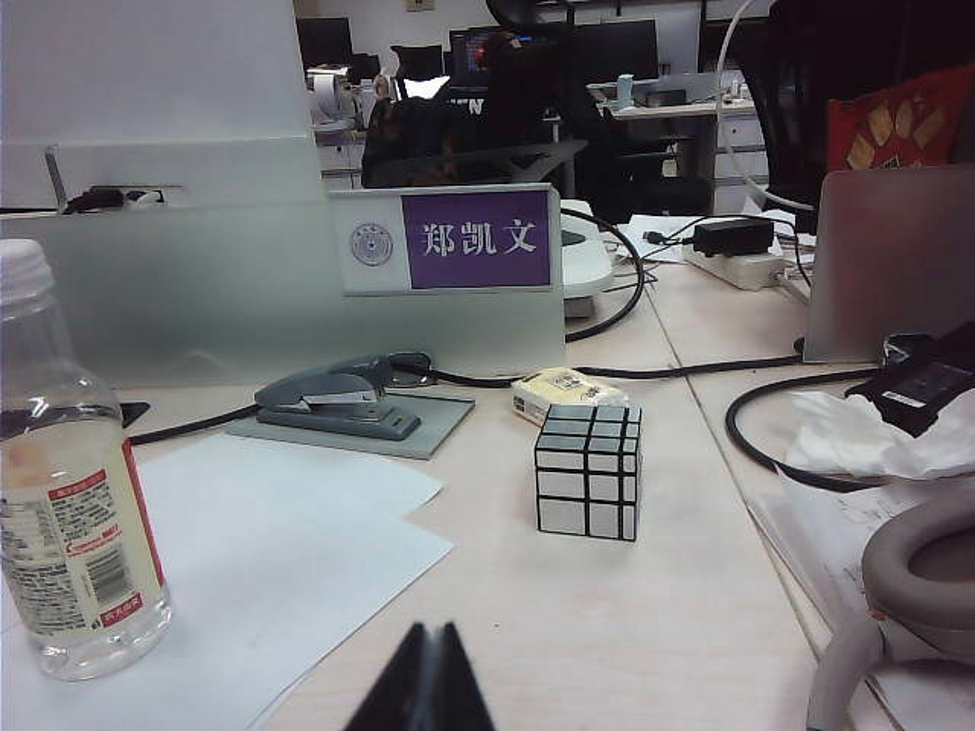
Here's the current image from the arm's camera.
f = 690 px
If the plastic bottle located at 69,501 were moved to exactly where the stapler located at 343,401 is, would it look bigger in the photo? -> No
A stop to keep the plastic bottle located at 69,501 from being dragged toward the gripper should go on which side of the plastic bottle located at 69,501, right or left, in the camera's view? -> Right
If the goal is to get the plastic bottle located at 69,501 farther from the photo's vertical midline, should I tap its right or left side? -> Right
